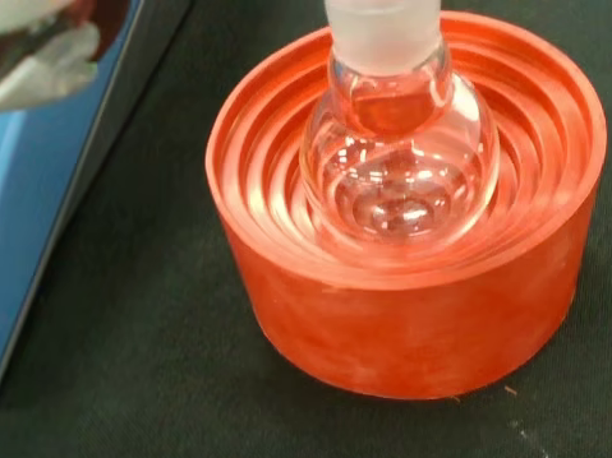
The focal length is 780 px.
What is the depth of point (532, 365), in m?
0.200
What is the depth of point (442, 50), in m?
0.165
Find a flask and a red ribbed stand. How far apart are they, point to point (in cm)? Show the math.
Flask: pixel (400, 147), depth ≈ 17.6 cm
Red ribbed stand: pixel (442, 325), depth ≈ 17.3 cm
Difference across the image ≈ 4.1 cm
Depth difference = 17.6 - 17.3 = 0.3 cm
Total distance = sqrt(difference across the image^2 + depth difference^2) = sqrt(4.1^2 + 0.3^2) = 4.1 cm
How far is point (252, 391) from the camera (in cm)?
20.6
